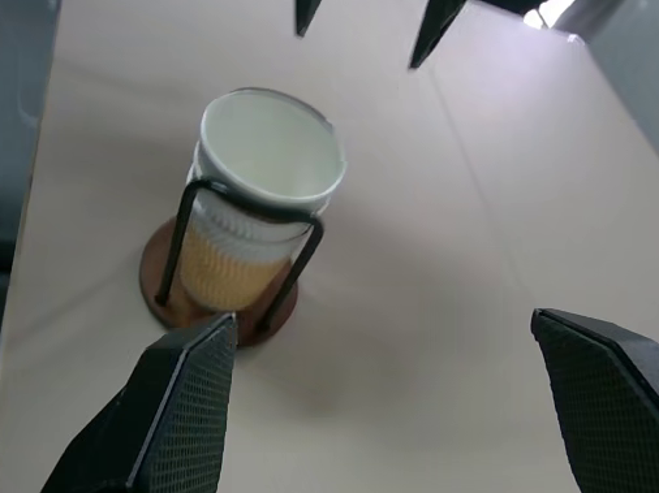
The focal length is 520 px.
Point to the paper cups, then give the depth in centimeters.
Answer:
[261,199], 22.7 centimeters

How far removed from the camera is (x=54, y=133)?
34.4cm

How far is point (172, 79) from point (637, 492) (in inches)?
16.80

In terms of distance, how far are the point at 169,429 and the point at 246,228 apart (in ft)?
0.583

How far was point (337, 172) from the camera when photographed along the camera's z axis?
246mm

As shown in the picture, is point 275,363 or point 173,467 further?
point 275,363

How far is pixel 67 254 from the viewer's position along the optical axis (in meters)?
0.298

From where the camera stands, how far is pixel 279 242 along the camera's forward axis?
25.3cm

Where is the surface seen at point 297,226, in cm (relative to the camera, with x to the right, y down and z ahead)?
(-1.5, -0.9, 24.8)

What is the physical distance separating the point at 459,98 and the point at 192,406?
23.11 inches

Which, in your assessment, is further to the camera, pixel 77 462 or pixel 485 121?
pixel 485 121

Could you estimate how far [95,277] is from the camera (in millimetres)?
298

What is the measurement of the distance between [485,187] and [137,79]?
0.335 metres

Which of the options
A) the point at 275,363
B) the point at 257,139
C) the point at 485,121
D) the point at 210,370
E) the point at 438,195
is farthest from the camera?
the point at 485,121

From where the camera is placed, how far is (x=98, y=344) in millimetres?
277

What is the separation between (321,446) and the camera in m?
0.294

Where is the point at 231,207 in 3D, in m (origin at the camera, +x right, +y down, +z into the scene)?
(-0.044, -0.018, 0.234)

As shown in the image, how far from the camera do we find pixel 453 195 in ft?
1.609
